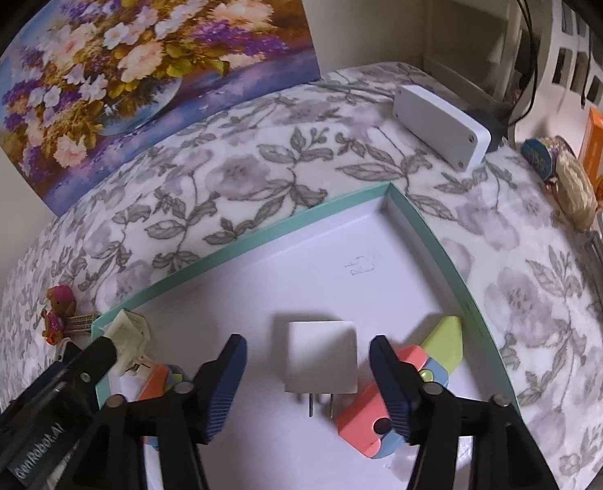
Give an estimate of the distance between pixel (492,134) and pixel (203,270). (Unit: centimeters) Approximately 30.9 centimeters.
Pixel (346,151) and pixel (272,262): which is further from the camera? Pixel (346,151) is further away.
Need depth of pixel (492,134) from the camera. (Unit: centimeters) 19.0 centimeters.
Which is more close to camera, pixel (279,244) or pixel (262,146)? Pixel (279,244), by the look of it.
Is pixel (203,270) farther from the camera than pixel (252,392), or is it the other way around? Looks like pixel (203,270).
Estimate the real-world distance between pixel (252,392) and pixel (262,146). (Unit: centimeters) They're about 24.3 centimeters apart.
